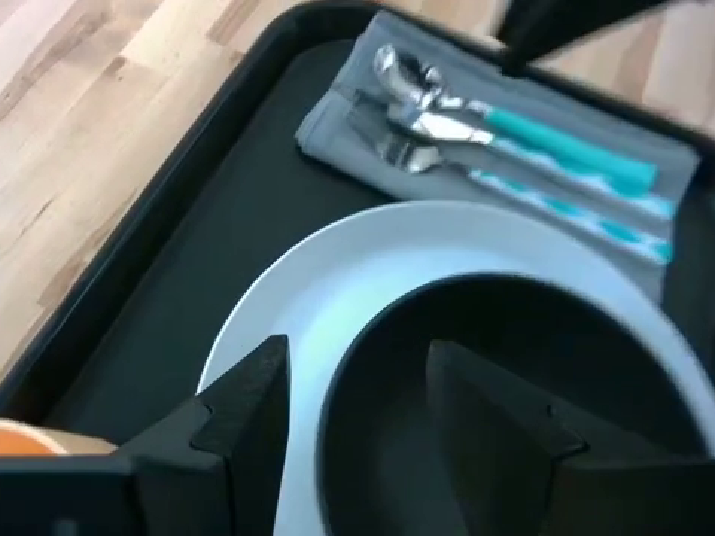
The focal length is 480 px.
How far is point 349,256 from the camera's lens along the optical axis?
29.9 centimetres

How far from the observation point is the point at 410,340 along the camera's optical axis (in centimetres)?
26.0

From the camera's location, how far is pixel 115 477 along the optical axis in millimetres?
33

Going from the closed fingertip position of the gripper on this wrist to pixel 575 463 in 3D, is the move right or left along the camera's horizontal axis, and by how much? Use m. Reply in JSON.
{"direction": "right", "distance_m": 0.025}

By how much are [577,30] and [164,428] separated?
224 millimetres

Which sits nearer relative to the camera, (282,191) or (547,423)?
(547,423)

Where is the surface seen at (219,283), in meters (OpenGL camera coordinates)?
(-0.085, -0.010, -0.290)

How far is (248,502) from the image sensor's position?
66mm

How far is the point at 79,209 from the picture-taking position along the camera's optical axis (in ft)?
0.992

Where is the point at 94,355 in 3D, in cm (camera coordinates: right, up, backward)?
(-15.0, -5.0, -26.2)

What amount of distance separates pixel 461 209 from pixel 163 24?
287mm

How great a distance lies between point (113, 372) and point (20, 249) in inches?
4.12

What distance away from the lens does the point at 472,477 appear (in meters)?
0.083

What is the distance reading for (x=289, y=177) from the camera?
12.84 inches

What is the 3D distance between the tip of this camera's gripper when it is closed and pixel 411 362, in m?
0.162

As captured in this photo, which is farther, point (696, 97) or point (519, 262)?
point (696, 97)

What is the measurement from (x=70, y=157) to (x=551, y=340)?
32.8 cm

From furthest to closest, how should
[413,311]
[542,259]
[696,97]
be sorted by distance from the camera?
1. [696,97]
2. [542,259]
3. [413,311]

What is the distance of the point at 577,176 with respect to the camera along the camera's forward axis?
1.133ft

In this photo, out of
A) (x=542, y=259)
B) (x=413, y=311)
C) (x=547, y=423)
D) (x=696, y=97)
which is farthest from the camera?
(x=696, y=97)

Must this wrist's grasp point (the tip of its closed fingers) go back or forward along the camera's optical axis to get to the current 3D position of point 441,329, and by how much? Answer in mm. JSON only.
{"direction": "forward", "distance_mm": 157}

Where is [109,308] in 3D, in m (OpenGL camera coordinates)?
(-0.145, -0.024, -0.269)

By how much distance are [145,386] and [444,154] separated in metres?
0.244

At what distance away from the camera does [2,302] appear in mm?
268

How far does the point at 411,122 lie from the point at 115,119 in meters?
0.213

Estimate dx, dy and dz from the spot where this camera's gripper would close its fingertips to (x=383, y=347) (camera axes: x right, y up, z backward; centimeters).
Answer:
(1.2, -2.1, -13.9)

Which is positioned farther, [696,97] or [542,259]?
[696,97]
